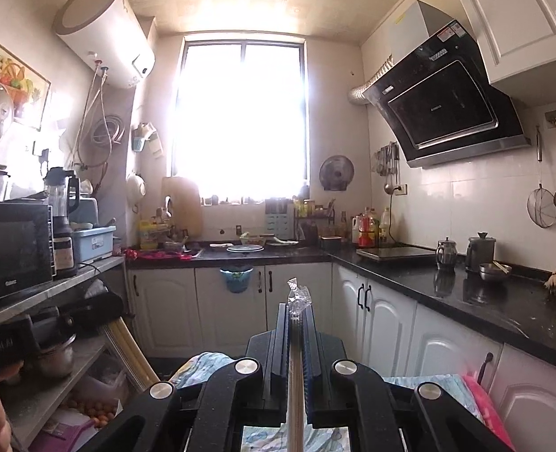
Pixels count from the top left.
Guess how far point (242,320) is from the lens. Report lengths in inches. It's 61.7in away.
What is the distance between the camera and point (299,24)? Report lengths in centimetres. Looks like 199.7cm.
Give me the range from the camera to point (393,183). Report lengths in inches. Point (393,183) sits about 74.7in away.
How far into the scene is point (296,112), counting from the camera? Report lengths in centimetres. It's about 223.2cm away.
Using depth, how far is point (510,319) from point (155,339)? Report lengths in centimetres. Roughly 176.5cm in a straight line.
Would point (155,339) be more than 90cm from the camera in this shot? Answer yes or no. yes
